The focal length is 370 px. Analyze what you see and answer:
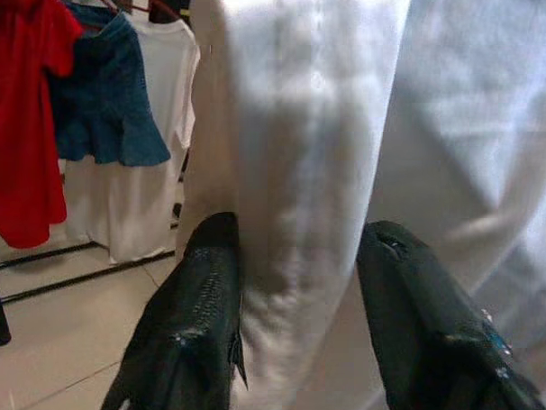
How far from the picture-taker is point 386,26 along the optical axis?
0.076 meters

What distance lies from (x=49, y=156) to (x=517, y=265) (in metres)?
0.901

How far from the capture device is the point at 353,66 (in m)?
0.074

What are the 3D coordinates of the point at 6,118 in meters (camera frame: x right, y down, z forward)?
(-0.543, -0.176, 0.748)

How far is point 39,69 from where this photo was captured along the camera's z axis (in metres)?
0.693

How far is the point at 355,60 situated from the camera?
0.074 meters

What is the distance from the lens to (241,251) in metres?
0.087

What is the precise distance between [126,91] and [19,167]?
0.942 feet

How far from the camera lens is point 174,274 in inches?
2.77

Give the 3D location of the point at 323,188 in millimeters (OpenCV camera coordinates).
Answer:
(11, -3, 78)

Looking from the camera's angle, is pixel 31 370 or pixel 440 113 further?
pixel 31 370

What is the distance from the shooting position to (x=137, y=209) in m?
1.074

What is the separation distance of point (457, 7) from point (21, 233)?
1.036 m

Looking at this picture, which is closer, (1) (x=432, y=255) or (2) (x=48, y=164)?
(1) (x=432, y=255)

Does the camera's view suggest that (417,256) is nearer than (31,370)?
Yes

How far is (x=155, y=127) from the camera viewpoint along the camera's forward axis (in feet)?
2.839

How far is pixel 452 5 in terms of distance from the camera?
0.088 m

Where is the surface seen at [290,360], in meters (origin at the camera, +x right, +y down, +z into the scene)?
(0.005, 0.041, 0.098)

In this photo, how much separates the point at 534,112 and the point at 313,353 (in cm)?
8.9

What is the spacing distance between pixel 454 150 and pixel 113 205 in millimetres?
1084

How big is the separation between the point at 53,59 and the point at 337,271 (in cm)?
78.5
